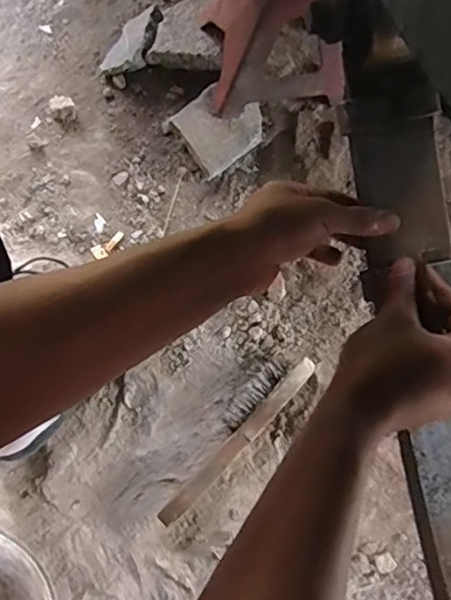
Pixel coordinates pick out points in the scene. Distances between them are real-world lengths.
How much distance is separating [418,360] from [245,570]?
16.5cm

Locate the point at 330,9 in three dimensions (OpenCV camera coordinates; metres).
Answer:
(0.073, -0.202, 0.390)

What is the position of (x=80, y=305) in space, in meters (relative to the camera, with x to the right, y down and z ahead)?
(-0.084, 0.003, 0.333)

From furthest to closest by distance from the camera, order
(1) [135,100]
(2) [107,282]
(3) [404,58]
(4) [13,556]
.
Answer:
(1) [135,100] → (4) [13,556] → (3) [404,58] → (2) [107,282]

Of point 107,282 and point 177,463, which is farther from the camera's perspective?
point 177,463

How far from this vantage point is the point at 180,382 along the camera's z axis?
27.42 inches

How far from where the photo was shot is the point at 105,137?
0.779 m

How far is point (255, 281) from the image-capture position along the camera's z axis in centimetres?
41.1

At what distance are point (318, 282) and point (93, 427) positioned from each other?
32.3 cm

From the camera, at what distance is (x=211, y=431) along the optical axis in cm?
68.7

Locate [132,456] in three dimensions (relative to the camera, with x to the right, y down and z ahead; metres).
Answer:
(-0.110, 0.183, 0.684)

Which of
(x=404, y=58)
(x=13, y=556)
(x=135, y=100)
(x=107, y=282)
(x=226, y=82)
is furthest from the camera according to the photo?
(x=135, y=100)

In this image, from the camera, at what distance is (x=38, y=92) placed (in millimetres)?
795

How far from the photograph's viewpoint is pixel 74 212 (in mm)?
757

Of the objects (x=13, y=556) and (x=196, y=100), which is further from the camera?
(x=196, y=100)

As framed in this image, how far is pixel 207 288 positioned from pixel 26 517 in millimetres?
447

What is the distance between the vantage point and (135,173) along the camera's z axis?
2.525 feet

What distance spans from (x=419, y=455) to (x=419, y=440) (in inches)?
0.43

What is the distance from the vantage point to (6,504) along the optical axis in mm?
672

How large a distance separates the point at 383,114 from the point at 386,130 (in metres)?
0.013

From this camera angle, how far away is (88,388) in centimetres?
34.6

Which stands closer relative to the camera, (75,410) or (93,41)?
(75,410)

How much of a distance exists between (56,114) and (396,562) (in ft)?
2.295
